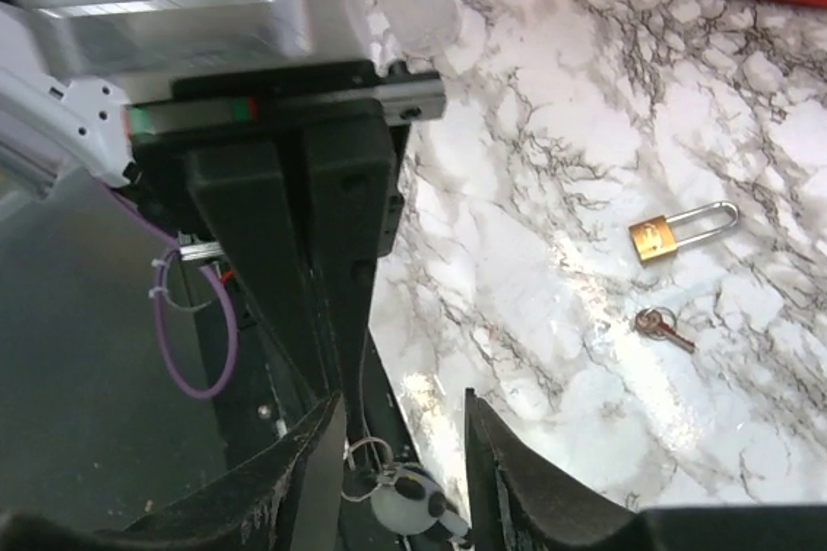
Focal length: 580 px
forward gap from the fingertips along the approach axis to the small reddish key @ (662, 328) (cm) = 17.7
the small reddish key @ (662, 328) left or right of hand = right
